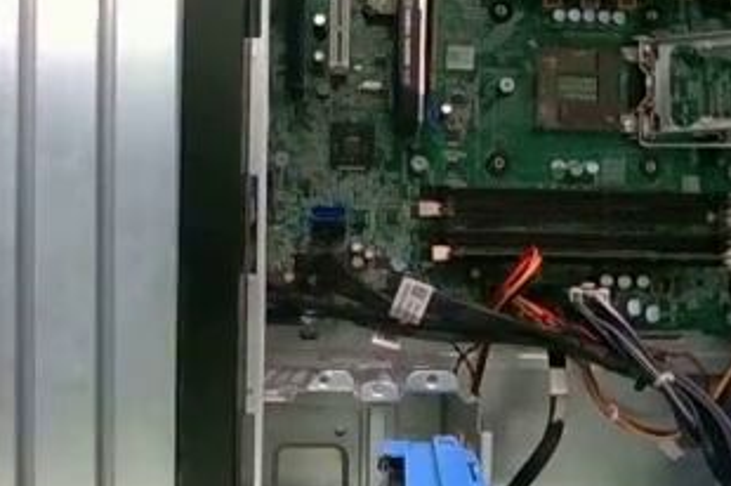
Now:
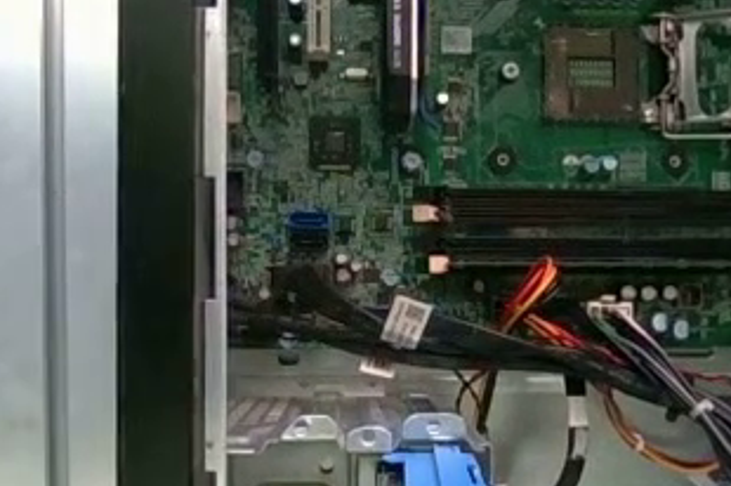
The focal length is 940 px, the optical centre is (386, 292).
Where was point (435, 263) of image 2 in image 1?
[437, 252]
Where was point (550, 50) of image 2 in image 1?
[542, 67]
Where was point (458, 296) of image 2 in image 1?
[457, 280]
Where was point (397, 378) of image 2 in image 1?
[403, 350]
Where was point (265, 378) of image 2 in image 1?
[288, 351]
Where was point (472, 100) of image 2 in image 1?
[473, 110]
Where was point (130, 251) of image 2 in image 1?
[189, 234]
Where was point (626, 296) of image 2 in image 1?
[604, 283]
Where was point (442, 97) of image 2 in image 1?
[446, 108]
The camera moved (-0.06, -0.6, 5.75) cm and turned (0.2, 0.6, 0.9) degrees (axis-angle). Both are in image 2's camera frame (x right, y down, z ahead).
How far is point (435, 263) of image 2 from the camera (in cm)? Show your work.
In image 1: (437, 252)
Lens distortion: small
With the camera's turn undone = (437, 252) rotated by (-0.2, -0.6, -0.9) degrees = (427, 255)
Disparity in x = 427 − 435 = -8 px, too small to triangulate
Estimated depth ≈ 37.4 cm
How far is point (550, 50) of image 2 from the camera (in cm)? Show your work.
In image 1: (542, 67)
Lens distortion: small
With the camera's turn undone = (542, 67) rotated by (-0.2, -0.6, -0.9) degrees = (528, 68)
Disparity in x = 528 − 550 = -22 px
Pixels from centre = 528 − 386 = 142 px
Depth = (focal length × move right − pixels from centre × move ahead) ÷ disparity = (940 × (-0.06) − 142 × 5.75) ÷ (-22) = (-56.4 − 816.5) ÷ (-22) = -872.9 ÷ (-22) = 39.7 cm
